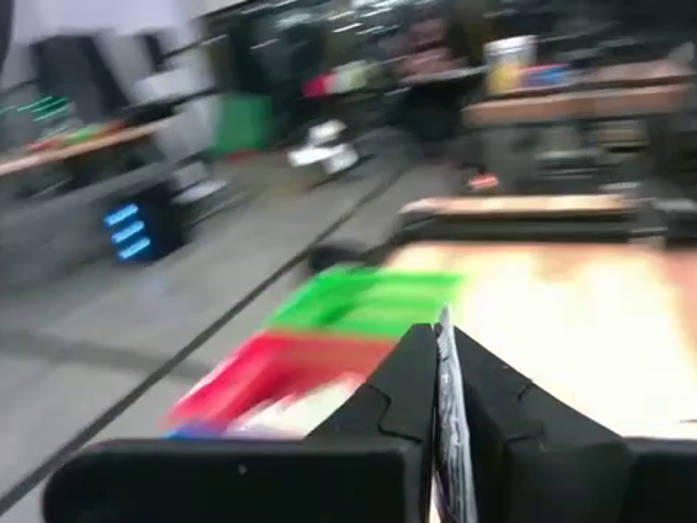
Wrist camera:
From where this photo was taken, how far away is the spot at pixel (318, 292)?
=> Its depth is about 471 millimetres.
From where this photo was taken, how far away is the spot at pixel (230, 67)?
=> Its depth is about 5162 millimetres.
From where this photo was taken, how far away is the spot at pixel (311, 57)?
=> Its depth is about 4751 millimetres.
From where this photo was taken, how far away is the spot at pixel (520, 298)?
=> Its depth is about 473 millimetres.
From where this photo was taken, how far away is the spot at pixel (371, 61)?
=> Its depth is about 4418 millimetres.
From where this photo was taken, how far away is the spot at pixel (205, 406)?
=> Its depth is about 339 millimetres.
